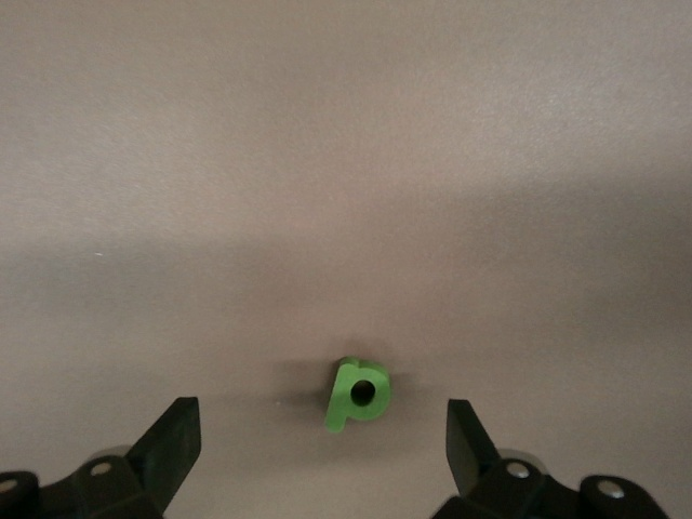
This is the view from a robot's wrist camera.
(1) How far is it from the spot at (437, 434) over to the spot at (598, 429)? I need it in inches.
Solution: Approx. 2.8 inches.
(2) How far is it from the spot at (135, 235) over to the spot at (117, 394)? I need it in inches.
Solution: Approx. 2.8 inches.
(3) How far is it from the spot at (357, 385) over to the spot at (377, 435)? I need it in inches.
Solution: Approx. 1.0 inches.
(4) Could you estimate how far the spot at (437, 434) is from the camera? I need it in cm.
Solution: Approx. 18.4 centimetres.
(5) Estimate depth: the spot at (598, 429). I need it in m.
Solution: Approx. 0.182 metres.
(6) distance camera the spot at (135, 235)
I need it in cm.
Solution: Approx. 17.3 centimetres.
